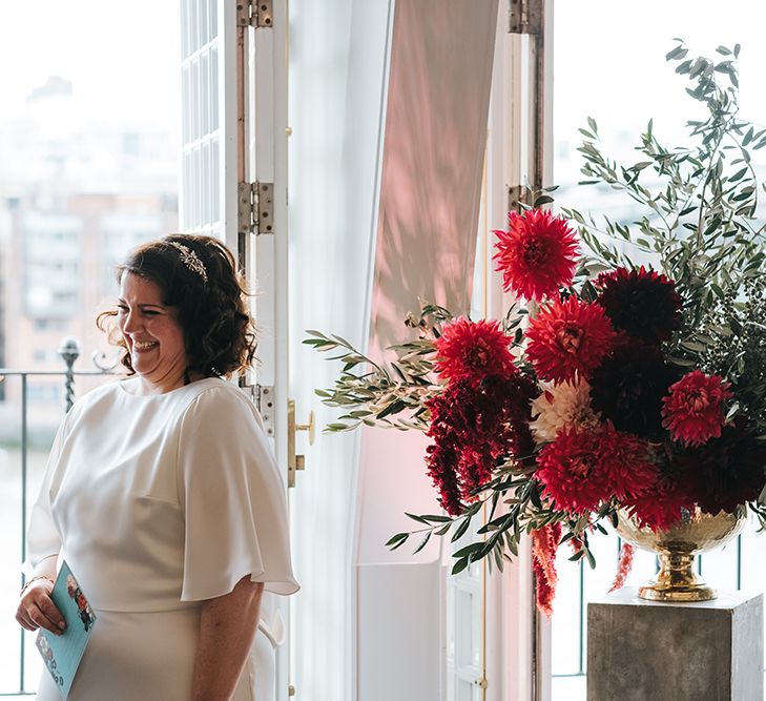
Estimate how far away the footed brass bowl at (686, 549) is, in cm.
299.6
